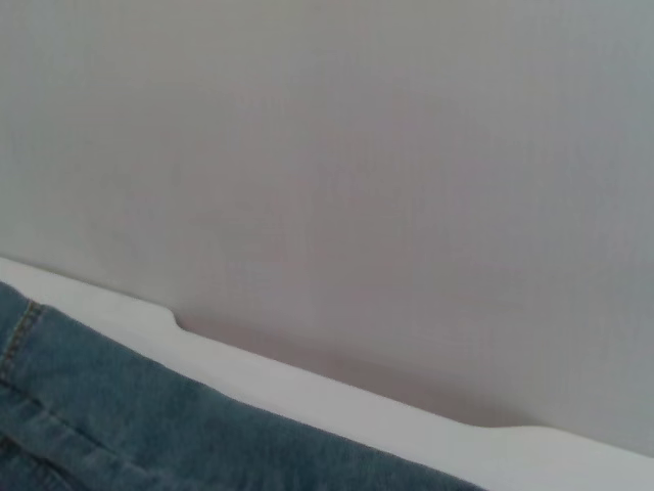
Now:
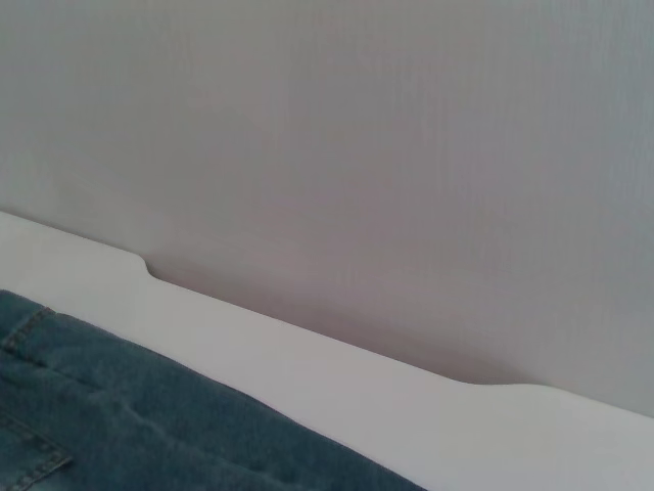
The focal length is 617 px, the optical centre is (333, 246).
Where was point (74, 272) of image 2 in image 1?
[107, 325]
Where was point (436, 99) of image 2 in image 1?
[434, 169]
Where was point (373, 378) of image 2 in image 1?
[385, 423]
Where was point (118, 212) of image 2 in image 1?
[147, 268]
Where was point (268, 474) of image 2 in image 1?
out of view
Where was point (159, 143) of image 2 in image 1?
[187, 207]
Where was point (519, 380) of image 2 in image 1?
[522, 422]
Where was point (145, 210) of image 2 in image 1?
[173, 266]
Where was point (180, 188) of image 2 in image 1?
[205, 247]
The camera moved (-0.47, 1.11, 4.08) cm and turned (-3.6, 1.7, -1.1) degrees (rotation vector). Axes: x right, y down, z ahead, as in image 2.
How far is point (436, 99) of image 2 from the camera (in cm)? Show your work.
Same point in image 1: (434, 169)
Lens distortion: small
Corrected for the turn = (434, 169) rotated by (3.6, -1.7, 1.1) degrees = (418, 131)
Disparity in y = 131 - 99 = 32 px
Pixels from centre = 131 - 246 = -115 px
Depth = (focal length × move down - pixels from centre × move ahead) / disparity = (617 × 1.11 - (-115) × 4.08) / 32 = (684.87 - (-469.2)) / 32 = 1154.07 / 32 = 36.1 cm
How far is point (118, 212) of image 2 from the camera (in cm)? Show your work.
Same point in image 1: (147, 268)
Lens distortion: small
Corrected for the turn = (147, 268) rotated by (3.6, -1.7, 1.1) degrees = (127, 225)
Disparity in y = 225 - 212 = 13 px
Pixels from centre = 225 - 246 = -21 px
Depth = (focal length × move down - pixels from centre × move ahead) / disparity = (617 × 1.11 - (-21) × 4.08) / 13 = (684.87 - (-85.68)) / 13 = 770.55 / 13 = 59.3 cm
